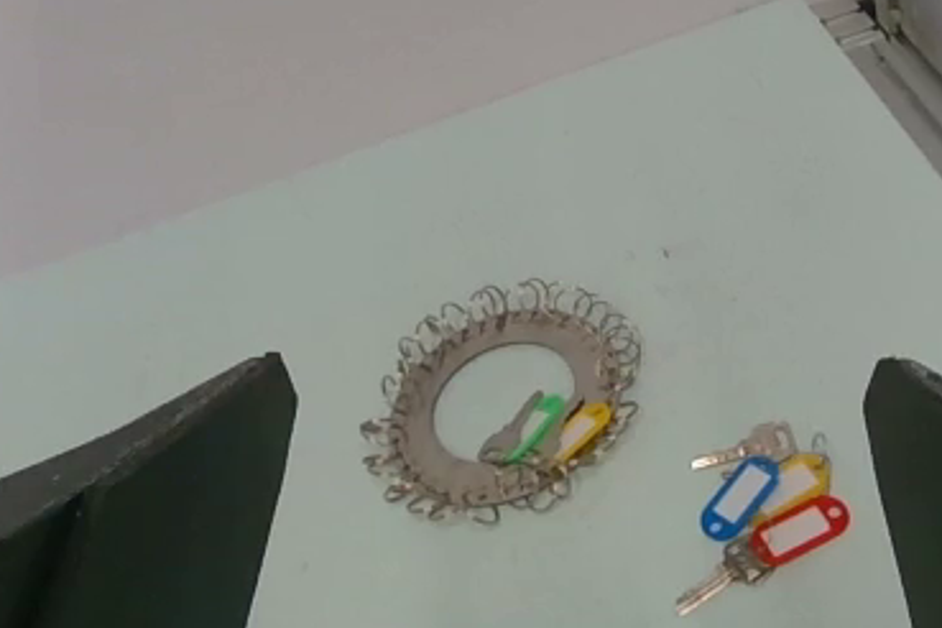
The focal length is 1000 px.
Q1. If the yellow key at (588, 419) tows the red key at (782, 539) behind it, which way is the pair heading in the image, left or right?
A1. left

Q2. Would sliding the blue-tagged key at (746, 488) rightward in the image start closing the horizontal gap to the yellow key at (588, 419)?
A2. no

